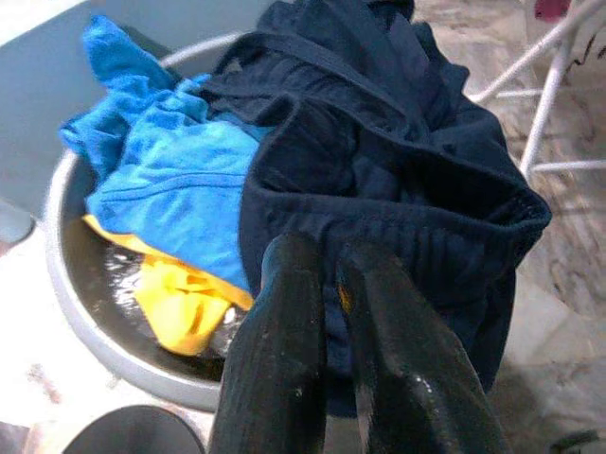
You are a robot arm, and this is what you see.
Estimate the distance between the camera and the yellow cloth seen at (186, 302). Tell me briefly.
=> Close to 23.0 cm.
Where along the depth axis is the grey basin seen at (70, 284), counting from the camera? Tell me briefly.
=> I'd estimate 24.1 cm.
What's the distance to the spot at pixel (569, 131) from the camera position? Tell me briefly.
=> Looks like 93.4 cm.
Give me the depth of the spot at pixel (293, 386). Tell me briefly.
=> The spot at pixel (293, 386) sits about 5.5 cm away.
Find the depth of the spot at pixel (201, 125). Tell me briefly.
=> Roughly 26.0 cm from the viewpoint.
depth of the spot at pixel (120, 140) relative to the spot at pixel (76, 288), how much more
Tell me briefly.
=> 7.6 cm.
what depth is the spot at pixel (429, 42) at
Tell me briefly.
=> Somewhere near 27.9 cm.
